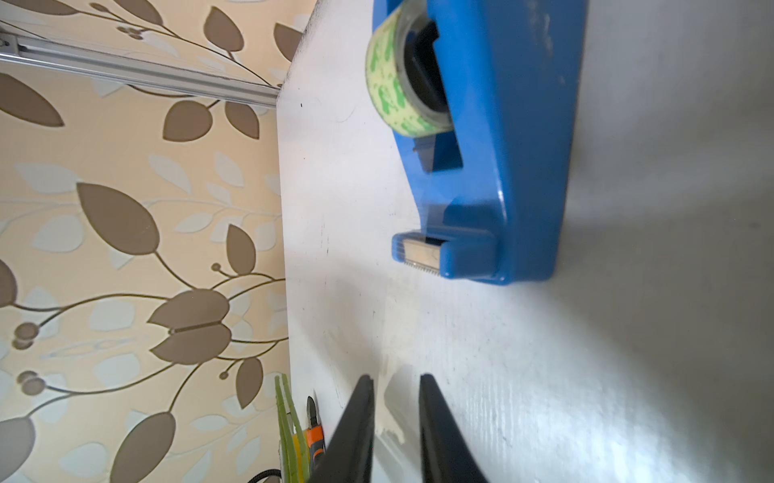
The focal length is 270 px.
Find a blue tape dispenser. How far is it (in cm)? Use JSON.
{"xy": [474, 66], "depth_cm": 7.3}
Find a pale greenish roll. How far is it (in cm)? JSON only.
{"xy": [401, 114], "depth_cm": 8.7}
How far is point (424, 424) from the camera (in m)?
0.07
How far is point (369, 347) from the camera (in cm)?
23.6
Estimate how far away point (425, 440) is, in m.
0.07
